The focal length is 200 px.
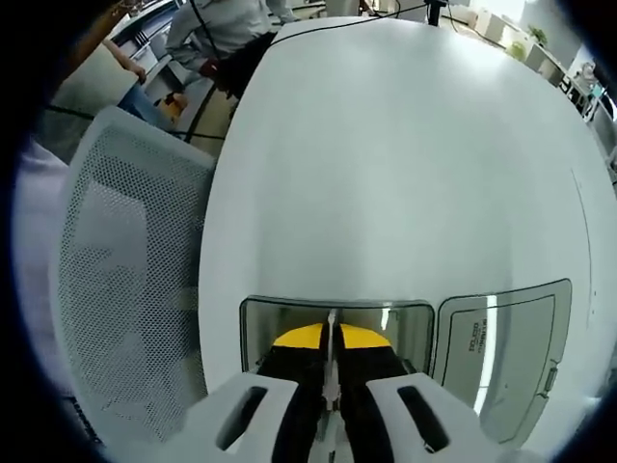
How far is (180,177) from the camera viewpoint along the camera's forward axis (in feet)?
0.567

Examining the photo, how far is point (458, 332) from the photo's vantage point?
0.094 m

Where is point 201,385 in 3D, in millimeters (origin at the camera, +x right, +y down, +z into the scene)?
(-148, 183, 162)

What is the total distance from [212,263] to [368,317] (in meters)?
0.143

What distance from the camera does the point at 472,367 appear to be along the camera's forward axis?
8.2cm

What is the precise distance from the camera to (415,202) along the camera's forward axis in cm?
15.7

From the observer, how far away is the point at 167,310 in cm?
16.1

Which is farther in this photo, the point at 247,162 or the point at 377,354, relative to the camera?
the point at 247,162

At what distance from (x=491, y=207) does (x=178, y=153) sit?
1.059 ft

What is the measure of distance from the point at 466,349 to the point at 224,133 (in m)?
1.513

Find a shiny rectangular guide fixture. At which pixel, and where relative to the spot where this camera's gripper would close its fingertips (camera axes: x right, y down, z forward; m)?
[289,307], offset (-0.035, -0.004, 0.009)

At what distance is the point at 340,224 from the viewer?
0.525 ft

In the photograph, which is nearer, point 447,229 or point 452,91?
point 447,229

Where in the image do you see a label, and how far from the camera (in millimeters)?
(477, 337), 88 millimeters

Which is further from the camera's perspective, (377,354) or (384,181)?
(384,181)

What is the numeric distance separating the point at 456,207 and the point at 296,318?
16.0 cm

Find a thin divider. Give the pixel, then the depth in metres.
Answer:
(331, 328), 0.111 metres

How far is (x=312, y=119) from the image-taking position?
0.190m

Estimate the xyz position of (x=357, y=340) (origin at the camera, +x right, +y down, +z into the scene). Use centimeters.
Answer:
(1.6, 4.9, 8.4)

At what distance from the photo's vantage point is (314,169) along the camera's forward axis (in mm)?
175

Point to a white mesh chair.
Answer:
(125, 280)

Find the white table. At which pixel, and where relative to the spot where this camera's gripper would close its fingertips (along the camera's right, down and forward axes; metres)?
(405,164), offset (0.063, -0.119, 0.038)
